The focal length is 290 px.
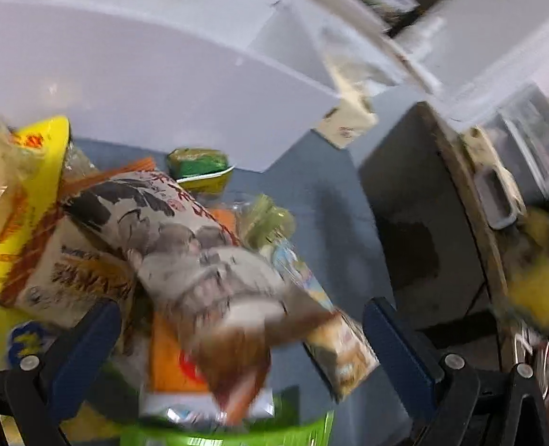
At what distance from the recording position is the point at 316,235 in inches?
12.45

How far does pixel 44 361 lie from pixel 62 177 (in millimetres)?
140

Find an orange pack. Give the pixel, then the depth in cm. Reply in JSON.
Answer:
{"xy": [173, 366], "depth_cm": 14.3}

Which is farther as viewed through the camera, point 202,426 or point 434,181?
point 434,181

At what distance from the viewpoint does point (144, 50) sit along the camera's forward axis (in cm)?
14.0

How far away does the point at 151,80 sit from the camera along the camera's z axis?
16.4 centimetres

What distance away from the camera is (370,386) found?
27.6 cm

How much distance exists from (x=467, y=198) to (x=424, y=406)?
570 mm

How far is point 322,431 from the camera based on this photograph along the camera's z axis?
170mm

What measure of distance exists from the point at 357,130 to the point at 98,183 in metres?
0.344

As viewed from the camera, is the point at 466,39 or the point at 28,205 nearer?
the point at 28,205

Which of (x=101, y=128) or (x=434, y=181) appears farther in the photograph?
(x=434, y=181)

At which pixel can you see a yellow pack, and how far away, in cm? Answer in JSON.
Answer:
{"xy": [44, 151], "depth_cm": 14.5}

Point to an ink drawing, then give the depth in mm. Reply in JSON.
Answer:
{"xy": [192, 246], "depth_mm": 129}

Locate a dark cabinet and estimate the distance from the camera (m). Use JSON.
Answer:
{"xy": [415, 218], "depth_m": 1.261}

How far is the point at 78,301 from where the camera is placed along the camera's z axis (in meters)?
0.117

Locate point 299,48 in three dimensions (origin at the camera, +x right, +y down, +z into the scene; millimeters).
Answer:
(30, -178, 262)

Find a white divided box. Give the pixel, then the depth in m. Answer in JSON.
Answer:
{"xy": [136, 75], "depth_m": 0.157}

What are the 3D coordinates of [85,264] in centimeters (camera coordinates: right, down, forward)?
(-9.6, 2.2, 12.6)

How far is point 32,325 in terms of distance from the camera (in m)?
0.096

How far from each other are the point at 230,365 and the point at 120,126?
191 mm

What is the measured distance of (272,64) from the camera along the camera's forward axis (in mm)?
175
